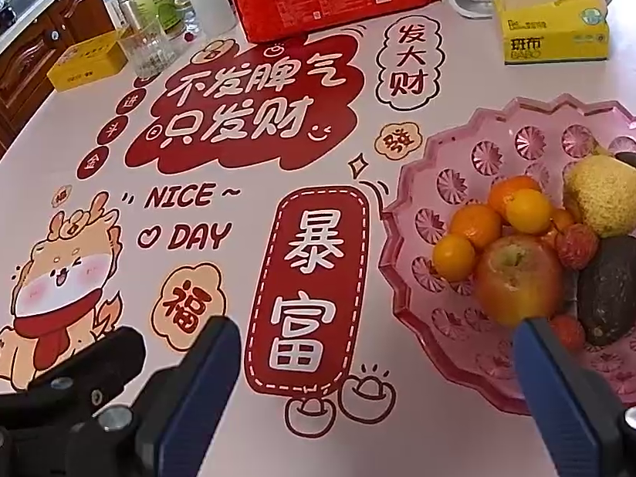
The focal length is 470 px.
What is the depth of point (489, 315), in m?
0.311
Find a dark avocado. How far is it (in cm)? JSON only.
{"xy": [613, 289], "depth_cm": 28.5}
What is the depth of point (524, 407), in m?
0.232
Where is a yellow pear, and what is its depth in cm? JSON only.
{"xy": [605, 196], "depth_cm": 30.8}
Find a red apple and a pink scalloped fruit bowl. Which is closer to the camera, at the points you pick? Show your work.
Red apple: at (519, 281), depth ≈ 29.3 cm
Pink scalloped fruit bowl: at (530, 138), depth ≈ 39.6 cm
Comparison: 29.3 < 39.6
Closer: red apple
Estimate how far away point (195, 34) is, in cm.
78.2
